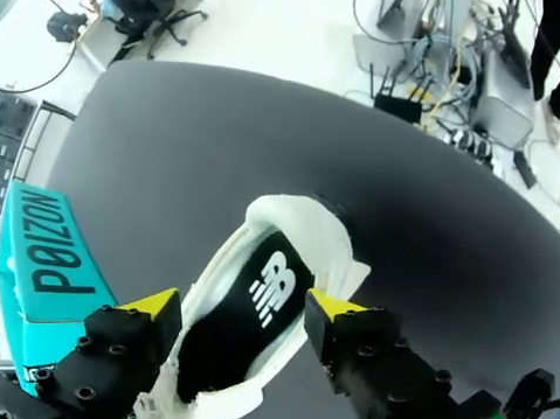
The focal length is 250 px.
how much deeper in the frame is the spot at pixel (102,241) than the spot at pixel (381,304)
=> ~5.8 inches
how much deeper in the frame is the spot at pixel (70,236) than the spot at pixel (355,262)
=> ~5.6 inches
how much deeper in the frame is the spot at pixel (288,54) than the spot at pixel (228,170)
=> ~37.0 inches
From where this photo was taken, how far away is the spot at pixel (98,57)?
=> ~72.7 inches
Estimate the distance that separates the spot at pixel (228,170) and the spot at pixel (102,241).
=> ~10.5 inches
The spot at pixel (288,54) from the spot at pixel (70,236), distance?
=> ~53.4 inches
